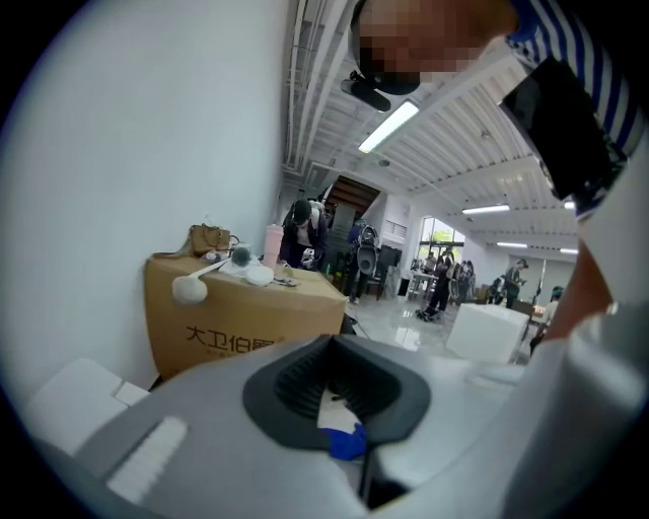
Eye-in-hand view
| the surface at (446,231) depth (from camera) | 396.4 cm |
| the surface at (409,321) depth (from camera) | 235.3 cm |
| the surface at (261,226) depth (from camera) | 254.4 cm |
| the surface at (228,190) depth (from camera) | 103.9 cm |
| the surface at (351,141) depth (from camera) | 216.4 cm |
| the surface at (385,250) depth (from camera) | 342.1 cm |
